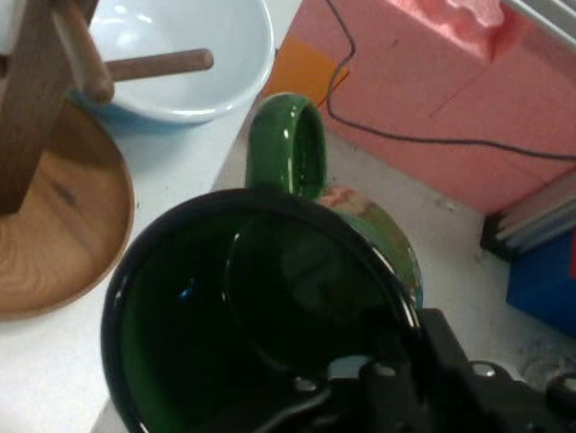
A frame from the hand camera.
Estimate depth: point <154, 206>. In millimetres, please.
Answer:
~467 millimetres
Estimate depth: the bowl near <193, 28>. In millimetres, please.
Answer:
~506 millimetres
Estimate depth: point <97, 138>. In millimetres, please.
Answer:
~454 millimetres
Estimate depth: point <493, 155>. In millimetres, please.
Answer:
~1199 millimetres
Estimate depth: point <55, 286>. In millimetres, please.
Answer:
~410 millimetres
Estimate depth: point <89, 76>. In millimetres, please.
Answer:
~243 millimetres
